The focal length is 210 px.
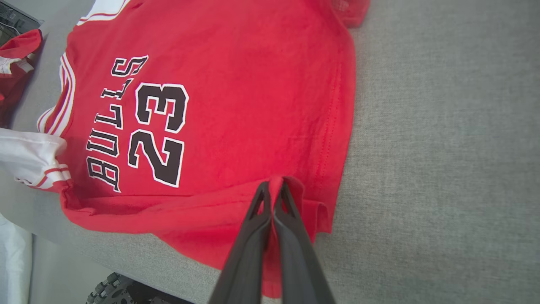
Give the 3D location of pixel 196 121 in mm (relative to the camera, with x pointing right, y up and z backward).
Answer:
(-61, 39, -173)

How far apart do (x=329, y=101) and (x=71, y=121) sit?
1.048 ft

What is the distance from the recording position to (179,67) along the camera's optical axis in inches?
7.31

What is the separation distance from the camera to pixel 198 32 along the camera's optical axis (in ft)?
0.61

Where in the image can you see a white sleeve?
(29,156)

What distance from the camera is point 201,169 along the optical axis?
17.0 centimetres

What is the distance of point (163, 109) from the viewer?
0.627 ft

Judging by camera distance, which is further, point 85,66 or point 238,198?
point 85,66

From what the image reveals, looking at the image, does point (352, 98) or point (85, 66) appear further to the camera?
point (85, 66)

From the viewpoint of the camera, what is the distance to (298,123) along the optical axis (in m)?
0.14

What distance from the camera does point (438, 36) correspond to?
4.90 inches

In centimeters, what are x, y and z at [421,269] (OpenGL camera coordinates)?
(8.4, -5.7, -11.4)

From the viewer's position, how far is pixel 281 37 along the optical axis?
0.475ft

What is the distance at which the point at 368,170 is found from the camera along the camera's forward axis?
0.424ft

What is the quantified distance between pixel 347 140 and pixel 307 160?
28mm

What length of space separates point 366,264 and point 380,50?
13.7 cm

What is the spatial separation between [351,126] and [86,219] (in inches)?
9.74

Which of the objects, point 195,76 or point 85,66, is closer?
point 195,76
